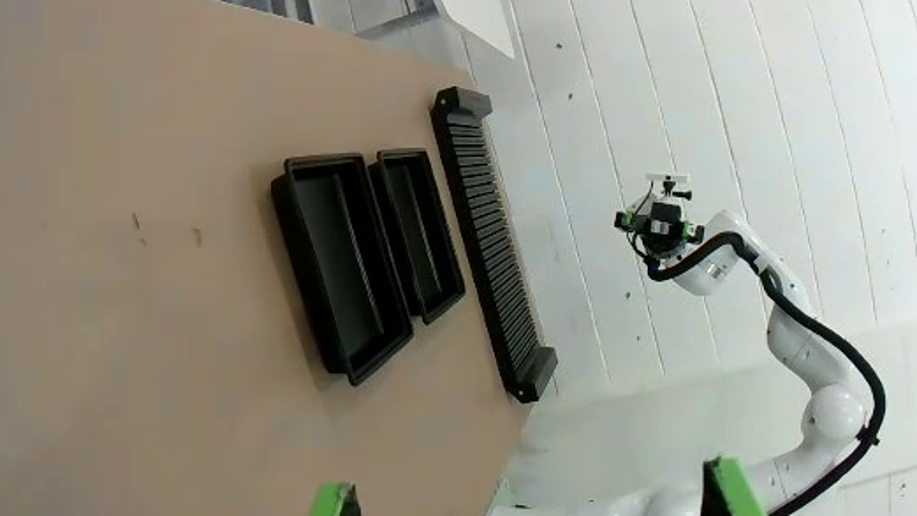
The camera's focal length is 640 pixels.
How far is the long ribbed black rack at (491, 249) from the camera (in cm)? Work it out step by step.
Actual size ≈ 47.5 cm
Opposite edges: (453, 86), (536, 399)
Apparent size = √((536 − 453)² + (399 − 86)²) = 324 px
Distance = focal length × actual size ÷ apparent size = 640 × 47.5 ÷ 324 = 93.8 cm
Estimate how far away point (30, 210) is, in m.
0.247
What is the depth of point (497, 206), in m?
1.016
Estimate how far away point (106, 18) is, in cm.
30.8
